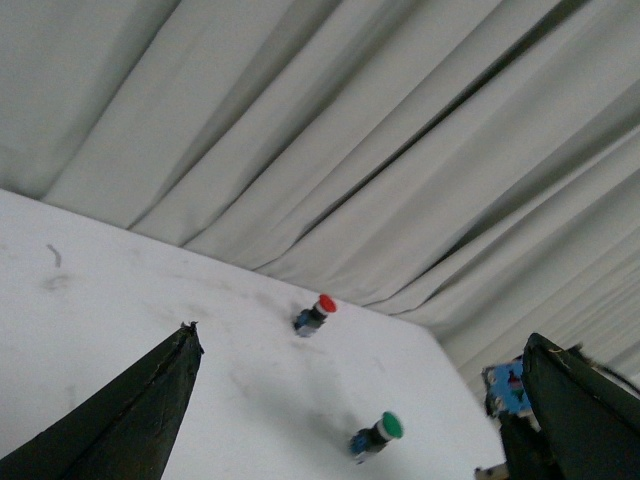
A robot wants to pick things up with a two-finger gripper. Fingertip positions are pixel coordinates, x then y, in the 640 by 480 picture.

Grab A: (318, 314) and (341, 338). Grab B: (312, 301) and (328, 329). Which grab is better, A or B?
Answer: B

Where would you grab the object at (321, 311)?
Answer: [[305, 302], [327, 326]]

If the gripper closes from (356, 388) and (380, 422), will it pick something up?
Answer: No

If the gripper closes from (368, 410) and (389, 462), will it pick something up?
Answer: Yes

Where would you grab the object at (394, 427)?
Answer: [[366, 416], [391, 455]]

